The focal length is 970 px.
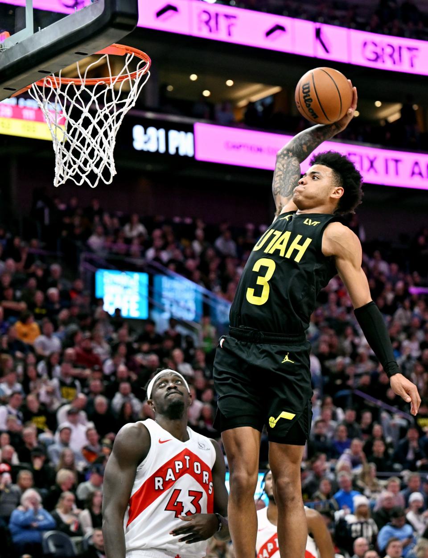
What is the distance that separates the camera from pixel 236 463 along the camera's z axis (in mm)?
4691

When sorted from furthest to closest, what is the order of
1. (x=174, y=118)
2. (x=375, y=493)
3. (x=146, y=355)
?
1. (x=174, y=118)
2. (x=146, y=355)
3. (x=375, y=493)

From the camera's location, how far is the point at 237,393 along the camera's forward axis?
15.6ft

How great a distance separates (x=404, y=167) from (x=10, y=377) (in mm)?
15131

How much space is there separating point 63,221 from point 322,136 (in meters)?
13.6

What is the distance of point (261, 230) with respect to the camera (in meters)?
24.4

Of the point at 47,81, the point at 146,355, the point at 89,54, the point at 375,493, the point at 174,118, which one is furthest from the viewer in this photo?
the point at 174,118

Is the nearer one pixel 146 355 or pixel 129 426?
pixel 129 426

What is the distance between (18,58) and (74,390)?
328 inches

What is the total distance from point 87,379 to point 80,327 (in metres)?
1.67

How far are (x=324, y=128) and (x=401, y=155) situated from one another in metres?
19.6

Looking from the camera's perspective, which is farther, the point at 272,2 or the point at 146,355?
the point at 272,2

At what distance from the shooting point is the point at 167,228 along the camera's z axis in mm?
20062

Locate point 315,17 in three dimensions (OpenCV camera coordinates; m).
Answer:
(2.55, -6.55, 24.23)

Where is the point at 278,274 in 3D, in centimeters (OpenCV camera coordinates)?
(32, -2, 485)

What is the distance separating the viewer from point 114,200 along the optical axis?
2473 centimetres

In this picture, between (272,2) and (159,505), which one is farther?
(272,2)

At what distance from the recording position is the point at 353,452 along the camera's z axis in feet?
45.8

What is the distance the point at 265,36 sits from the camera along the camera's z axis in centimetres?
2312

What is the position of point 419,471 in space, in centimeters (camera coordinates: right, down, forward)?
(309, 290, 1455)

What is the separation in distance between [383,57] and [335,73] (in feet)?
66.0

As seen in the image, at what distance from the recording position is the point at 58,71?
563cm

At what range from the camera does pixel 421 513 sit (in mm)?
12727
